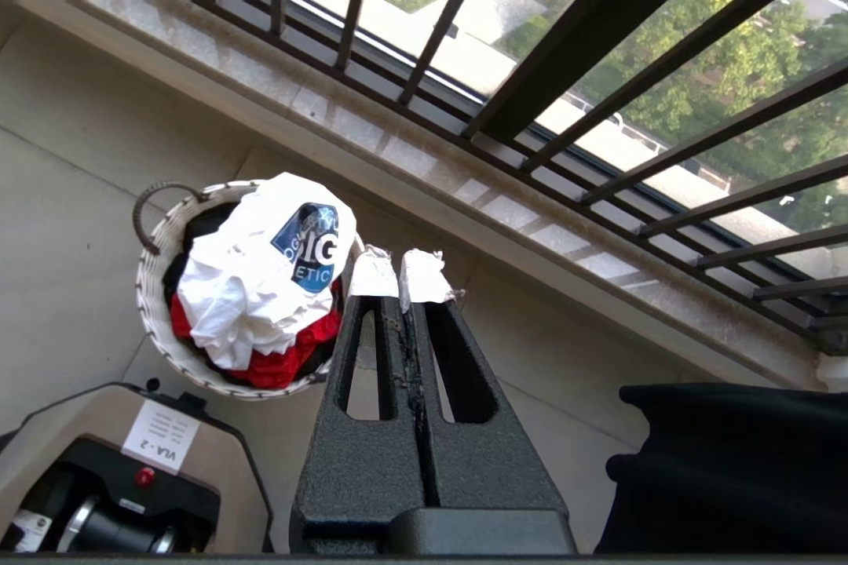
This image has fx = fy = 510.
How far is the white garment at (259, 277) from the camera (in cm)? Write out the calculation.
Physical size ≈ 30.9 cm
Opposite edges: (193, 338), (341, 202)
Size in pixels = √((341 − 193)² + (338 − 202)²) = 201 px
Distance = focal length × physical size ÷ size in pixels = 510 × 30.9 ÷ 201 = 78.4 cm
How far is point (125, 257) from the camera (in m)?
1.195
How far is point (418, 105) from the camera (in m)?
0.951
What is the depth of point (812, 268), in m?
0.955
